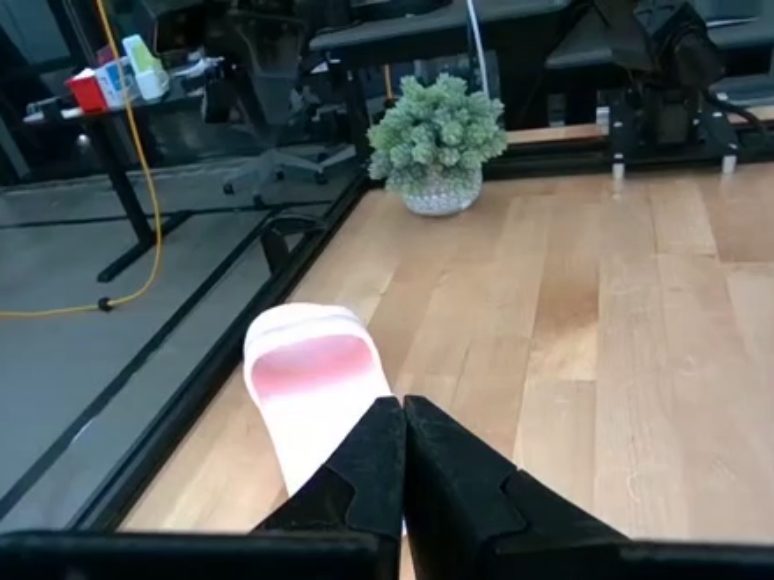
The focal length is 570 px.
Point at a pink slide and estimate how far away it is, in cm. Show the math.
Position in the image: (315, 380)
Edges: (261, 409), (379, 363)
Apparent size = sqrt((379 - 261)**2 + (409 - 363)**2) = 127 px
Actual size ~ 9.3 cm
Depth = focal length * actual size / apparent size = 570 * 9.3 / 127 = 41.7 cm
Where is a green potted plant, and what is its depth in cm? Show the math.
Position in the image: (437, 134)
Edges: (403, 197), (465, 91)
Apparent size = sqrt((465 - 403)**2 + (197 - 91)**2) = 123 px
Actual size ~ 12.5 cm
Depth = focal length * actual size / apparent size = 570 * 12.5 / 123 = 57.9 cm
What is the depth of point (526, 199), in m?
0.650
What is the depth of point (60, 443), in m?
1.909
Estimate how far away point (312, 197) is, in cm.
323.0
